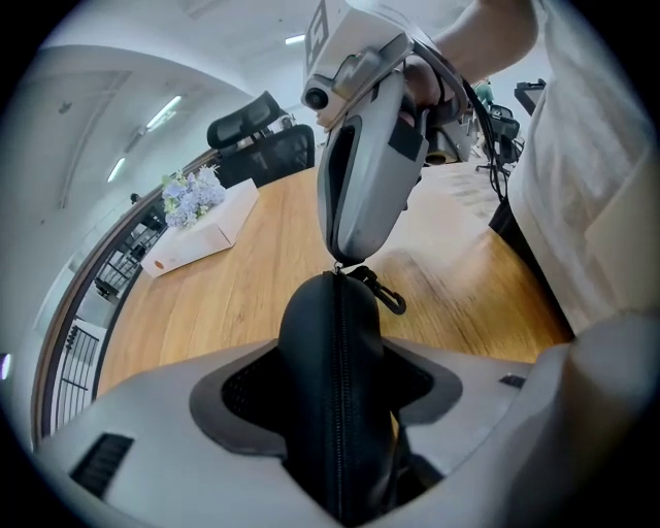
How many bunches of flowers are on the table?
There is one bunch of flowers.
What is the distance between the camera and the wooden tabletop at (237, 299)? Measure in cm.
18.8 cm
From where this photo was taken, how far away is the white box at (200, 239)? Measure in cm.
25.0 cm
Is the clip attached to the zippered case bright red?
No, the clip attached to the case is black.
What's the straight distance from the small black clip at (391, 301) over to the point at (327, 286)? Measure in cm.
7.1 cm
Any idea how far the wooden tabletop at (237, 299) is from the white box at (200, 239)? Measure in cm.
16.9 cm
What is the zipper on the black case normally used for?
Opening and closing the case
